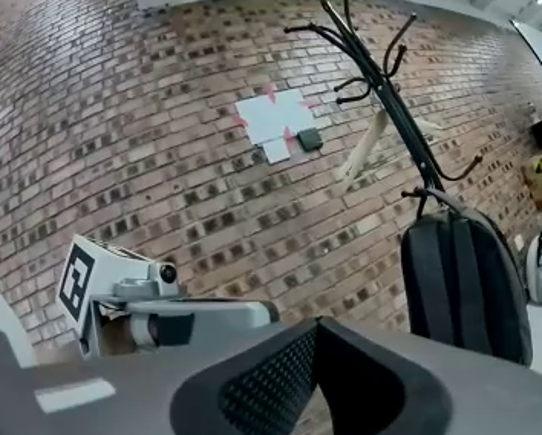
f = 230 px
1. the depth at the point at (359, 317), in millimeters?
Around 832 millimeters.
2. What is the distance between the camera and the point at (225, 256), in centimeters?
Around 83.4 centimeters.
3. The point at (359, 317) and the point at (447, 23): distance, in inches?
Around 96.3 inches.
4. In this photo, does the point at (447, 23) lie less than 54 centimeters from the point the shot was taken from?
No.
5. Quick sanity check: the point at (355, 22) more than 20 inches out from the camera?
Yes.
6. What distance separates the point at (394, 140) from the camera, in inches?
Around 38.2 inches.
